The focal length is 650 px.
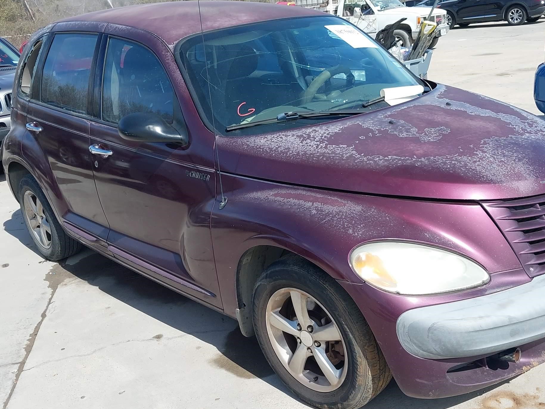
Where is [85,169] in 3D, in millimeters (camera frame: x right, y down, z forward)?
(-1185, -223, 4204)

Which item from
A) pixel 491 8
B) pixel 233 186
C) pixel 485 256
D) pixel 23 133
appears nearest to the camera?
pixel 485 256

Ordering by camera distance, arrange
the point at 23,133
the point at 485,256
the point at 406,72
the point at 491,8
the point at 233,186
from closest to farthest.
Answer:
the point at 485,256 → the point at 233,186 → the point at 406,72 → the point at 23,133 → the point at 491,8

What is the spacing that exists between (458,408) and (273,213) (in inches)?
48.9

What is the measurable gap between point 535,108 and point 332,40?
537 cm

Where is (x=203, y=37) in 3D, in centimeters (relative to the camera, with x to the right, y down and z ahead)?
(-38, -93, 365)

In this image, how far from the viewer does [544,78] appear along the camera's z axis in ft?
20.2

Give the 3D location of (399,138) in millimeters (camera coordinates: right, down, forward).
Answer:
(588, -303, 2995)

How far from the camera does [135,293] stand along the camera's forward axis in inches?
184

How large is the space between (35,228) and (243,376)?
278cm

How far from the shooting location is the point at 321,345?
291 cm

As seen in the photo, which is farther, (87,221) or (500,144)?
(87,221)

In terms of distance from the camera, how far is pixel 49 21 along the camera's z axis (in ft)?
81.5

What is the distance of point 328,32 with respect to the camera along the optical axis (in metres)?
4.07

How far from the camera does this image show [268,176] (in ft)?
9.87

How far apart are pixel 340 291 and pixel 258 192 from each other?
0.65 m

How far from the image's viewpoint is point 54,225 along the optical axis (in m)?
5.09

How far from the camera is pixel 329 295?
8.76ft

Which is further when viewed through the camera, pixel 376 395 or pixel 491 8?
pixel 491 8

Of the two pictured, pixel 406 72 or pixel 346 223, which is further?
pixel 406 72

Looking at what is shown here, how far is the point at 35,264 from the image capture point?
5432mm

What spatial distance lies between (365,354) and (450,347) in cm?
39

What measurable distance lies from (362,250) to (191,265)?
47.6 inches
